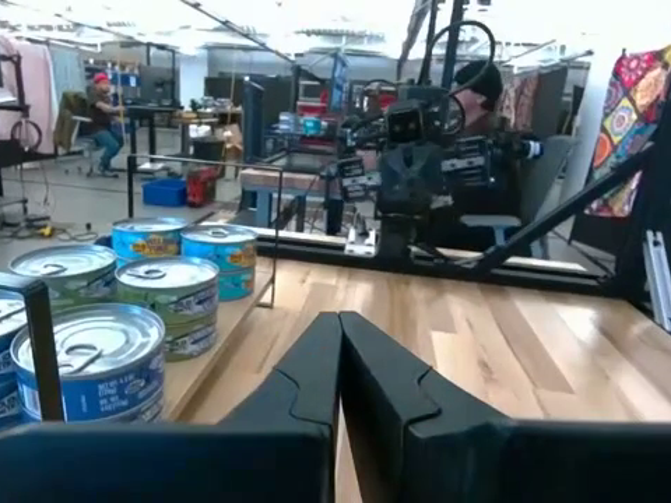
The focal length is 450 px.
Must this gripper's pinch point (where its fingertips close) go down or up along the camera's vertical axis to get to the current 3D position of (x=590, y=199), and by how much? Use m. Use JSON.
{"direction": "up", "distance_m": 0.098}

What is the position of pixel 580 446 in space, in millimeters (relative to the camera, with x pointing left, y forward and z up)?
(-19, 37, -15)

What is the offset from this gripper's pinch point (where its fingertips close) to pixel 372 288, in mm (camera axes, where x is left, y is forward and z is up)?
(-52, 572, -35)

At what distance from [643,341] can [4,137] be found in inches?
177.94

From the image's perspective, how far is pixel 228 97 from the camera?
3.904 meters

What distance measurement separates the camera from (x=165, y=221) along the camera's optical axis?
0.528 meters

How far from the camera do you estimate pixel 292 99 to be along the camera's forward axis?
3.440m

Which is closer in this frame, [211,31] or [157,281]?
[157,281]

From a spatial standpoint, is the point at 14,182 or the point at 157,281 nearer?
the point at 157,281

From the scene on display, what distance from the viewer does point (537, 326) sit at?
60.7cm

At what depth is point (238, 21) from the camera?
3587 millimetres

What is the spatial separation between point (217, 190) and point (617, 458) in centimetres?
474.9

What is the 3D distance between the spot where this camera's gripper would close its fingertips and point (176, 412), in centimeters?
25.3

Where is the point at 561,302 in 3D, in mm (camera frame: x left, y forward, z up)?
(-336, 701, -77)

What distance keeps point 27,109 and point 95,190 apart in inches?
39.09

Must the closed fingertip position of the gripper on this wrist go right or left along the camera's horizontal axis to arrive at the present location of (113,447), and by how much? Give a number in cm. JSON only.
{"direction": "left", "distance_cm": 1.9}

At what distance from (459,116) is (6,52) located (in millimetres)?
4513

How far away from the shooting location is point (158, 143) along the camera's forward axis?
13.604 ft

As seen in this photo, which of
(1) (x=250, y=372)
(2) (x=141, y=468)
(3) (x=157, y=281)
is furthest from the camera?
(1) (x=250, y=372)

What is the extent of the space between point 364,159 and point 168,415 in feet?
1.309

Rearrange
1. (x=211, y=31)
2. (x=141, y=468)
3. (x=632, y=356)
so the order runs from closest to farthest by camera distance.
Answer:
1. (x=141, y=468)
2. (x=632, y=356)
3. (x=211, y=31)

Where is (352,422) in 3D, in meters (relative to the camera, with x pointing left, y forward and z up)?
(-0.003, 0.088, -0.033)

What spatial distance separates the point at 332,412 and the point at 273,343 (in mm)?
450

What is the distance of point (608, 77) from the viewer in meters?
3.217

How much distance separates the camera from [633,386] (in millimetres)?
483

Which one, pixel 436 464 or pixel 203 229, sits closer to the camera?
pixel 436 464

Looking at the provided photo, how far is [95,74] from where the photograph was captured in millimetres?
3966
